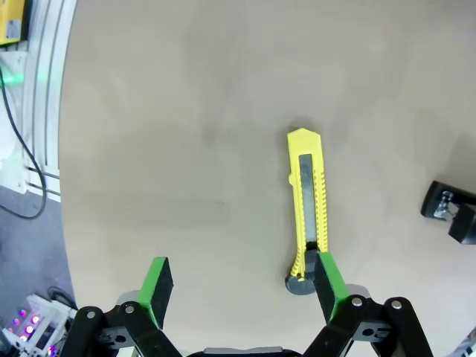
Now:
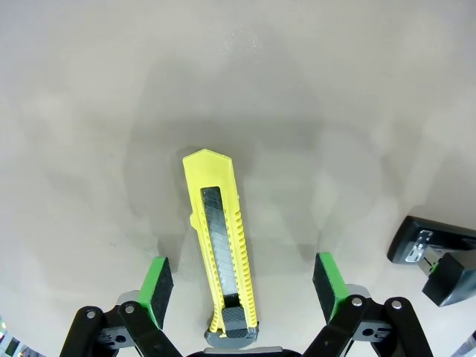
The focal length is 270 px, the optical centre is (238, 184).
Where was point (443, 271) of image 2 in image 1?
[461, 216]
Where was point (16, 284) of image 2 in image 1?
[107, 252]
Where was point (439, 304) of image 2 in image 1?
[460, 241]
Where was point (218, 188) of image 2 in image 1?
[310, 155]
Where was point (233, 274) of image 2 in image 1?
[315, 221]
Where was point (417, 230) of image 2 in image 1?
[441, 191]
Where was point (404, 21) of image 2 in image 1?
[426, 42]
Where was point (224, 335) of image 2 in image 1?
[302, 278]
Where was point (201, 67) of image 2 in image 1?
[299, 73]
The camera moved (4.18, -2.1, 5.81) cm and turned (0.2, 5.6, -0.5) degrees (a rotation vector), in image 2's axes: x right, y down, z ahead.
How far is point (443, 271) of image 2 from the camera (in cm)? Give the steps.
Same point in image 1: (461, 216)
Lens distortion: too large to triangulate
Estimated depth: about 11.1 cm
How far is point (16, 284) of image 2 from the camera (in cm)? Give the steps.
Same point in image 1: (107, 252)
Lens distortion: too large to triangulate
Estimated depth: about 16.5 cm
